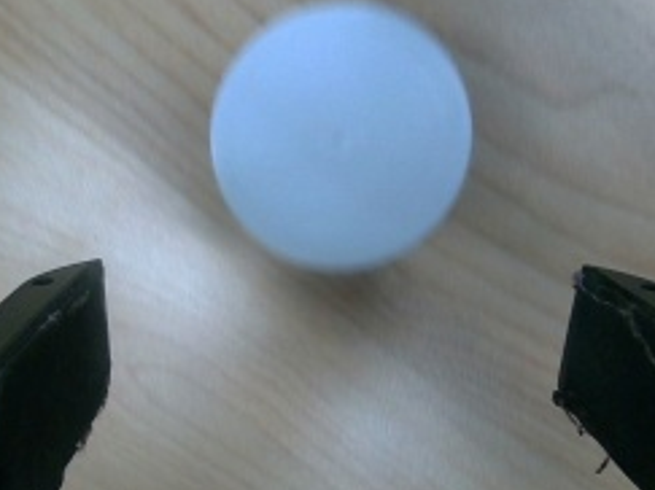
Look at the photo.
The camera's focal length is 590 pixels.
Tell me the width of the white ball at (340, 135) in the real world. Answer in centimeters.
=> 4.0 centimeters
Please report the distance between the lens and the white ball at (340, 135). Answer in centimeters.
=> 9.0 centimeters
